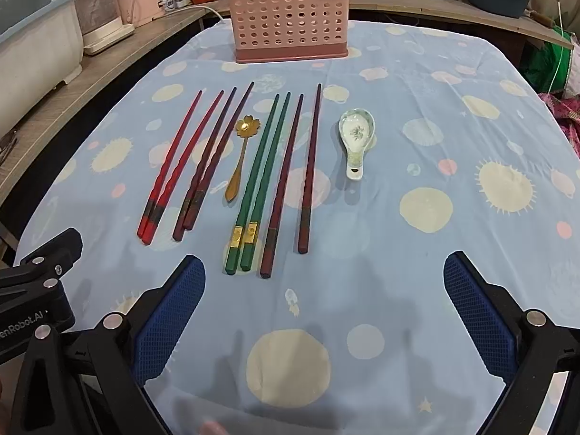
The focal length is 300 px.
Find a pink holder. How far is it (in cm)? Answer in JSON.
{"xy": [288, 14], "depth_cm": 39.7}
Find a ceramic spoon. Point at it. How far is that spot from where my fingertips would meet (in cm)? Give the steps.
Where the fingertips would meet: pixel (328, 256), depth ≈ 12.9 cm
Ceramic spoon: pixel (357, 138), depth ≈ 30.1 cm
Forward = object depth - fingertip depth = 30.1 - 12.9 = 17.2 cm
Right of the fingertips ≈ 3.1 cm
Down from the fingertips ≈ -7.5 cm
Total distance = √(forward² + right² + down²) = √(17.2² + 3.1² + (-7.5)²) = 19.0 cm
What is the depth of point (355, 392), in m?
0.142
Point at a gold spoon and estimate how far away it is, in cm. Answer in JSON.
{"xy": [240, 155], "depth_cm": 29.1}
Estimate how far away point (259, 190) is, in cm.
25.2
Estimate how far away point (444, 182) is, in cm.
25.6
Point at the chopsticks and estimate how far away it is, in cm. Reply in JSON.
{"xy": [249, 184], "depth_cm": 25.8}
